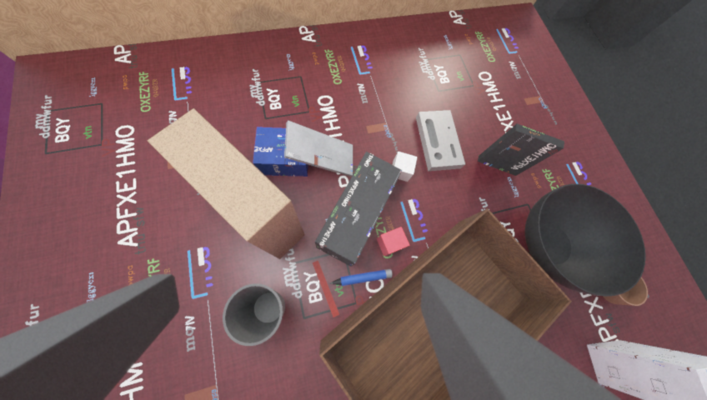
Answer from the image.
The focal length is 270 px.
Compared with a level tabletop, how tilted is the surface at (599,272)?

51 deg

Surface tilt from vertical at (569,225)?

56 deg

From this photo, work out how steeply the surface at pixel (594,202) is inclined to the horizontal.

75 deg

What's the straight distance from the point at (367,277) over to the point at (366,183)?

154 mm

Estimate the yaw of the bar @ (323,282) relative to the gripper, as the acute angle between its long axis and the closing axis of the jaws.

66 deg

